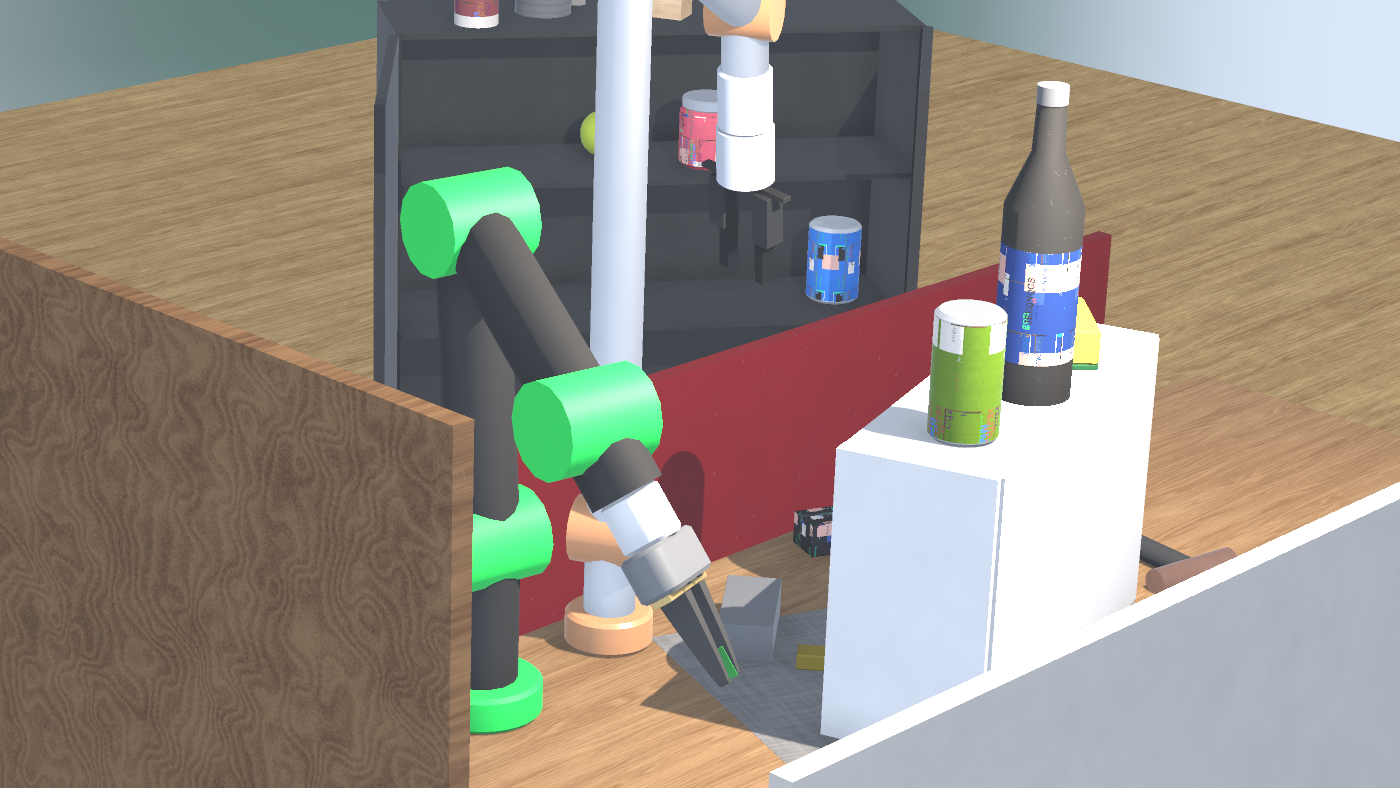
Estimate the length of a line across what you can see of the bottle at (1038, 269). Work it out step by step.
Physical size ≈ 30.8 cm
Edges: (1028, 405), (1054, 81)
Apparent size = √((1054 − 1028)² + (405 − 81)²) = 325 px
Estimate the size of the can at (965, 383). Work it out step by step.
Physical size ≈ 13.3 cm
Edges: (961, 446), (972, 300)
Apparent size = √((972 − 961)² + (446 − 300)²) = 146 px
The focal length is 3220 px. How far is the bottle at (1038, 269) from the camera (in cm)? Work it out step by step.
Distance = focal length × physical size ÷ apparent size = 3220 × 30.8 ÷ 325 = 305.2 cm
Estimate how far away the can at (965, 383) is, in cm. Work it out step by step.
Distance = focal length × physical size ÷ apparent size = 3220 × 13.3 ÷ 146 = 293.3 cm
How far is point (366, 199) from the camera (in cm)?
708.4
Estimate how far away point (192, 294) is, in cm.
642.2
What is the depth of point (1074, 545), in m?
3.08
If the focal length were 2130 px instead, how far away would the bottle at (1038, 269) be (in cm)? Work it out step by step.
Distance = focal length × physical size ÷ apparent size = 2130 × 30.8 ÷ 325 = 201.9 cm
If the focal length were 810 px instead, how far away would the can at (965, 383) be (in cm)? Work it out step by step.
Distance = focal length × physical size ÷ apparent size = 810 × 13.3 ÷ 146 = 73.8 cm
